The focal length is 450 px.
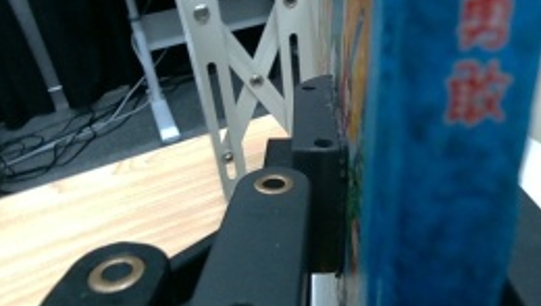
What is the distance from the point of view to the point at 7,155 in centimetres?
180.2

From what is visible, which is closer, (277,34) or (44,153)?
(277,34)

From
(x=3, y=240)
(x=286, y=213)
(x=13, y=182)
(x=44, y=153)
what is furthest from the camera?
(x=44, y=153)

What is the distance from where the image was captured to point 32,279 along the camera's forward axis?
327 mm

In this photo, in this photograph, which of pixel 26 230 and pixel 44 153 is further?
pixel 44 153

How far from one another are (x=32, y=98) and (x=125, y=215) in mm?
1846

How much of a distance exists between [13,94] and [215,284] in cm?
214.3

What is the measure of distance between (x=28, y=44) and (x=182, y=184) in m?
1.774

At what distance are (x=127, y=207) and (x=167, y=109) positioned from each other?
5.260 feet

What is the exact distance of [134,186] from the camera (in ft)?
1.331

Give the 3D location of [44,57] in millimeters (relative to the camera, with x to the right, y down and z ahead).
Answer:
(-938, -405, 1976)

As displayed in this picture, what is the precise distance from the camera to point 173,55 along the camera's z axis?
6.997 feet

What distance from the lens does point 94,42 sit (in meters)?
1.968

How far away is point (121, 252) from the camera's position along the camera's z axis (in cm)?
6.8

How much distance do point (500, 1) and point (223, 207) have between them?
1.106 ft

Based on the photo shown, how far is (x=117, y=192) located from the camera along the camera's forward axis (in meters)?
0.401

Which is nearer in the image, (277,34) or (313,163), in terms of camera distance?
(313,163)

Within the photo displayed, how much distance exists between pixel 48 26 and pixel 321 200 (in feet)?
6.598

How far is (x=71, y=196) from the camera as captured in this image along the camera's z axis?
403 mm

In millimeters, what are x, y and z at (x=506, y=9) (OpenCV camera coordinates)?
(22, -13, 39)

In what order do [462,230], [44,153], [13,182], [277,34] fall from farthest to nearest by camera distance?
[44,153] → [13,182] → [277,34] → [462,230]

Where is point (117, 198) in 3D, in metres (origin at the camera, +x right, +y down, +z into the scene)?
(-0.125, 0.037, 0.393)

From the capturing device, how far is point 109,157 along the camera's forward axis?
175.0cm
